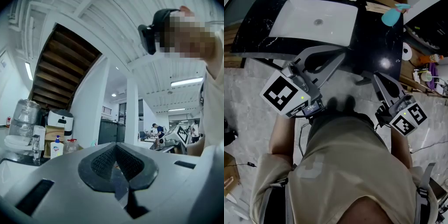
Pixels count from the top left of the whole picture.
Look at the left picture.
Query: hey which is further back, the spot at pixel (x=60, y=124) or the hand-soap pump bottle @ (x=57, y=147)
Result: My answer is the spot at pixel (x=60, y=124).
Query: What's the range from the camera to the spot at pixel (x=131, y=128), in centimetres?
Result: Roughly 139.4 cm from the viewpoint.
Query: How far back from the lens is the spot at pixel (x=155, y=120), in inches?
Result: 200.7 in from the camera.
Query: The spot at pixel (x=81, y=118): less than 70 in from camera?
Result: yes
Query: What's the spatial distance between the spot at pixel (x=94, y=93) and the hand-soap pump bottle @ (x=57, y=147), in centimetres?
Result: 100.7 cm
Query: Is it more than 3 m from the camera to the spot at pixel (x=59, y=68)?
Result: no
